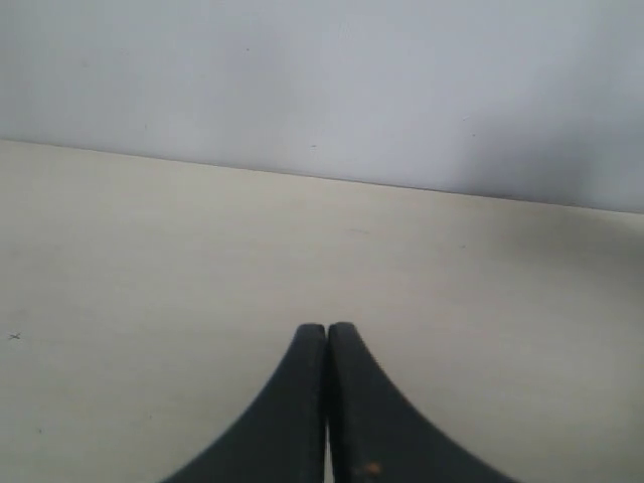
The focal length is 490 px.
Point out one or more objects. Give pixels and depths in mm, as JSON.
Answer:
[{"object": "table", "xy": [152, 253], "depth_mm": 512}]

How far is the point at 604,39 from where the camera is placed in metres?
0.590

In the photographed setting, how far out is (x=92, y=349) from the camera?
390mm

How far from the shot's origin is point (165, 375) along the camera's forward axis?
0.371 metres

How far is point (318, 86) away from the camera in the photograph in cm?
66.2

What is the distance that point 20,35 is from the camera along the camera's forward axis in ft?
2.206

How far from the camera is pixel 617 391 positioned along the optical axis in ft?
1.273

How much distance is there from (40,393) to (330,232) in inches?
12.63

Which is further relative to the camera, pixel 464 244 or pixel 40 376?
pixel 464 244

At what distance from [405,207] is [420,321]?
8.75 inches

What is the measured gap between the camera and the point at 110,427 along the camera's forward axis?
1.085ft

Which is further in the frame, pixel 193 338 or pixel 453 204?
pixel 453 204

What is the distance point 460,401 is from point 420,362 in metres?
0.044

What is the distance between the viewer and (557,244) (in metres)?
0.584

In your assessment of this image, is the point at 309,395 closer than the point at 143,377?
Yes

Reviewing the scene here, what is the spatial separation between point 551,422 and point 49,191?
590 mm

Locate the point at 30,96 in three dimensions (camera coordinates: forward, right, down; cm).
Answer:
(71.5, -41.3, -18.1)

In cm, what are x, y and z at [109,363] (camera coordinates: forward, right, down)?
(37.9, -16.0, 10.7)
